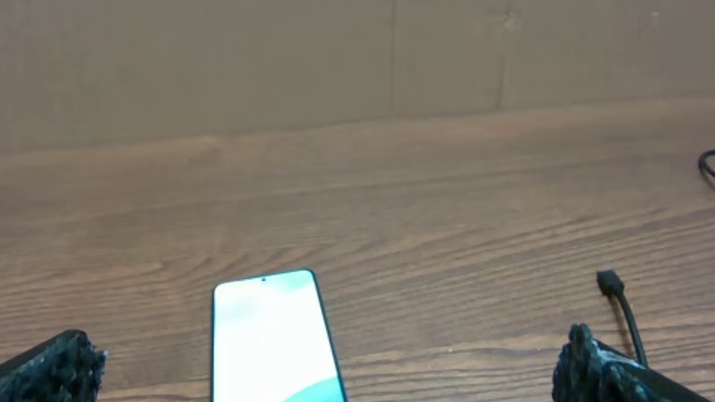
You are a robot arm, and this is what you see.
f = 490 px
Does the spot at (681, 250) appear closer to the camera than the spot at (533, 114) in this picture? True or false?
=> true
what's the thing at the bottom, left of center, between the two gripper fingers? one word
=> Phone
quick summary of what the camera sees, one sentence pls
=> A smartphone with a bright screen and a black cable lie on a brown wood-grain surface in front of a plain brown backdrop, with dark gripper fingertips at the lower left and right.
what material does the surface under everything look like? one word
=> Wood
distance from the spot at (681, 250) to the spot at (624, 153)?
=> approximately 17.6 cm
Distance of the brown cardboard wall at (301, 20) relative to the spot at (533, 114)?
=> approximately 31.9 cm
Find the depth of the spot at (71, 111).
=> approximately 56.0 cm
